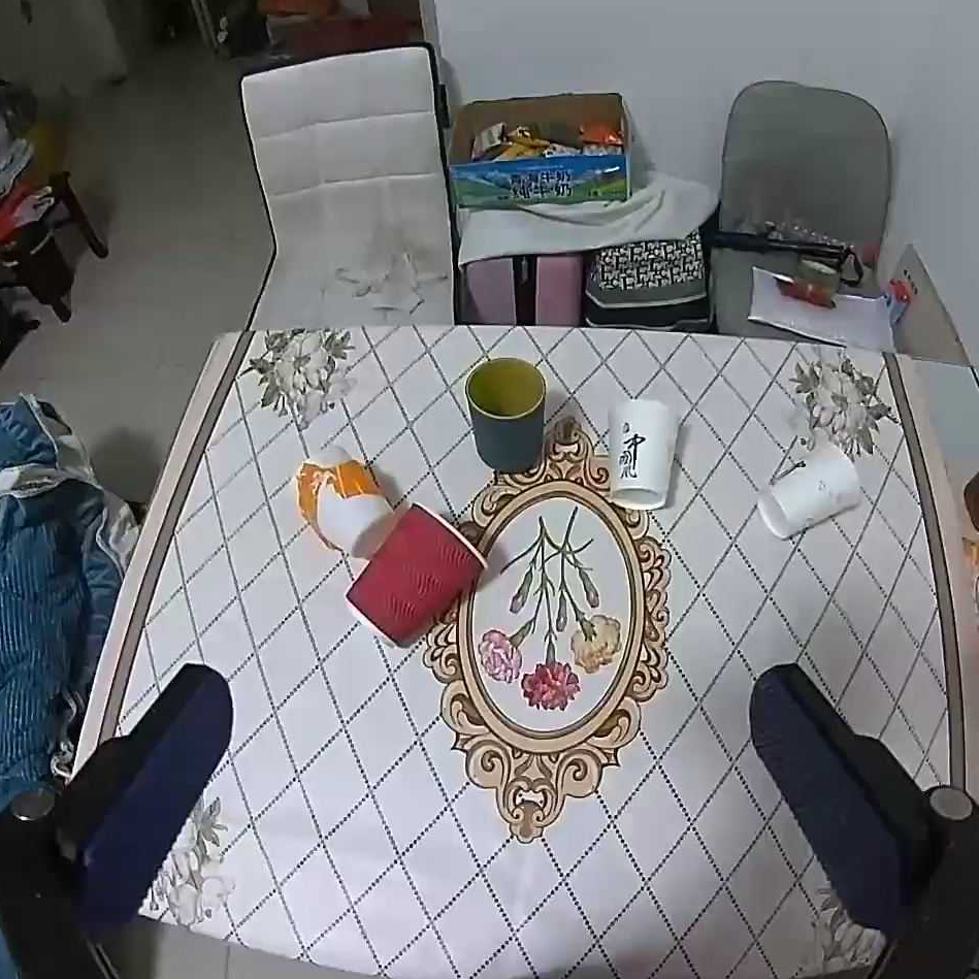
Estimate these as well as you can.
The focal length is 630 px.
Suppose the image is mirrored so that its left and right trade places. Is the orange-and-white cup at pixel column 337, row 493 then on the right or left side?
Options: right | left

right

Does the white paper cup at pixel column 824, row 488 sit sideways between the red ribbed paper cup at pixel column 423, row 567 and the image's right edge?
Options: no | yes

yes

If a robot mixed up left and right and fetched what it thought was the left one of the red ribbed paper cup at pixel column 423, row 567 and the white paper cup at pixel column 824, row 488 in this image, which would it bring, the white paper cup at pixel column 824, row 488 or the red ribbed paper cup at pixel column 423, row 567?
Options: the white paper cup | the red ribbed paper cup

the white paper cup

Which way should the orange-and-white cup at pixel column 337, row 493 slide to reach the nearer side edge of the photo, left or right?
Options: left | right

left

